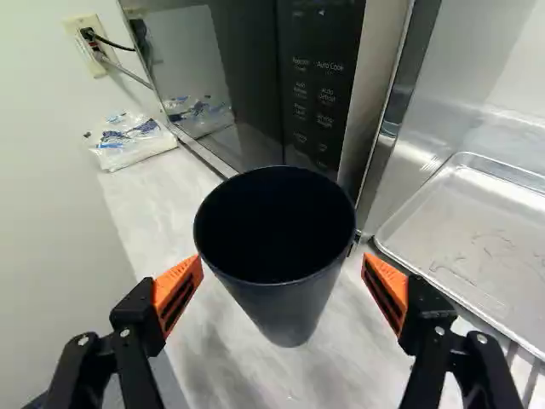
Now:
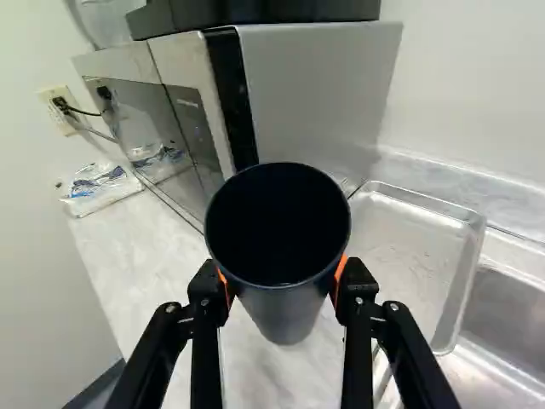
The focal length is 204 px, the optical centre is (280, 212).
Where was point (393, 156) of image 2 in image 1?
[502, 120]
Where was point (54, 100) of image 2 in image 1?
[82, 31]
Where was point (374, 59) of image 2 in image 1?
out of view
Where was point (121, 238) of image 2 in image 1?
[155, 197]
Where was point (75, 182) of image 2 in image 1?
[104, 133]
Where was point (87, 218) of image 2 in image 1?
[117, 173]
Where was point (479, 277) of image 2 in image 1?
out of view
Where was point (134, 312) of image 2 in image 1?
hidden
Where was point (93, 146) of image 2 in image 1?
[124, 91]
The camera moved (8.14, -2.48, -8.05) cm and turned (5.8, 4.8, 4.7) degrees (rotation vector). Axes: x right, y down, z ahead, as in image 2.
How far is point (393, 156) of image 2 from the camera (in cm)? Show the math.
Match in image 1: (502, 120)
Lens distortion: too large to triangulate
Depth by eye ~ 47.5 cm
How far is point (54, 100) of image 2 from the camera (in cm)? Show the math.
Match in image 1: (82, 31)
Lens distortion: too large to triangulate
Depth by eye ~ 48.5 cm
